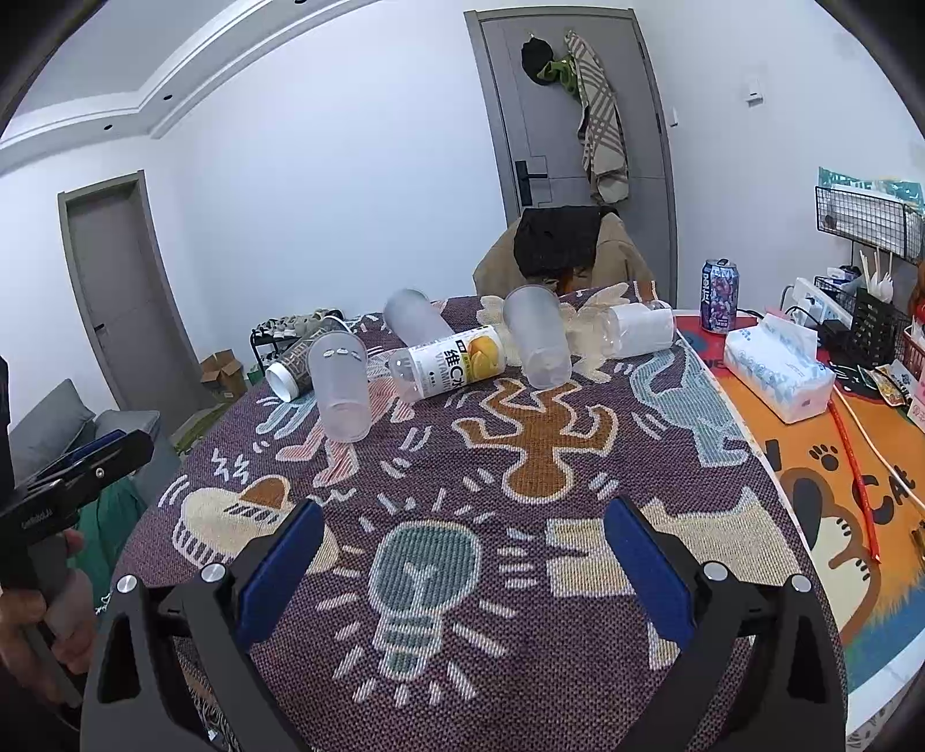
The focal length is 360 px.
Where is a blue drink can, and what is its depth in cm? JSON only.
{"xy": [721, 275], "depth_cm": 40.9}
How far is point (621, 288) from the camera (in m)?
0.56
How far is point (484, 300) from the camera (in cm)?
62.9
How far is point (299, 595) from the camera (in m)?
0.22
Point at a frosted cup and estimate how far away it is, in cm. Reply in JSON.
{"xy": [531, 309], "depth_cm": 45.1}
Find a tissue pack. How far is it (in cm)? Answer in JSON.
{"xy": [753, 348], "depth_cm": 31.6}
